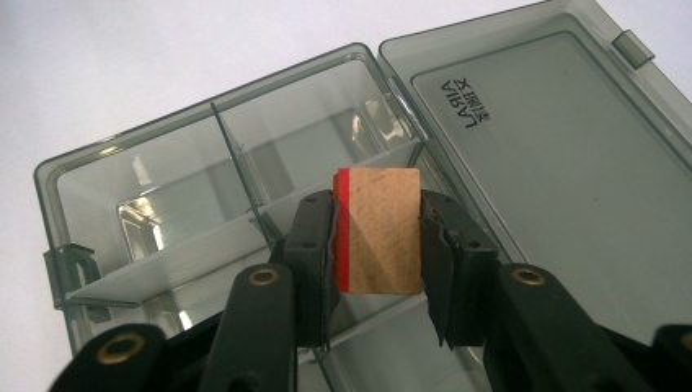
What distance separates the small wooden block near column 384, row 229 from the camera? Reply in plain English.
I'd say 0.091 m.
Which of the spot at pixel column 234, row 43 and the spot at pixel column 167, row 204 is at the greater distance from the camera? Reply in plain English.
The spot at pixel column 234, row 43 is further away.
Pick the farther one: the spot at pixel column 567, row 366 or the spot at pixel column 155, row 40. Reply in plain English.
The spot at pixel column 155, row 40 lies farther out.
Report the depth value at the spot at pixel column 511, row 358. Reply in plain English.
It's 0.062 m away.
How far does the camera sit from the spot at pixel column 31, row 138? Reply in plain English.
The depth is 0.172 m.
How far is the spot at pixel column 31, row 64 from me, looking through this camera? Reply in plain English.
Its depth is about 0.187 m.
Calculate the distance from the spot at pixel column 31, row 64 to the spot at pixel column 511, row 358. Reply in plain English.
About 0.251 m apart.
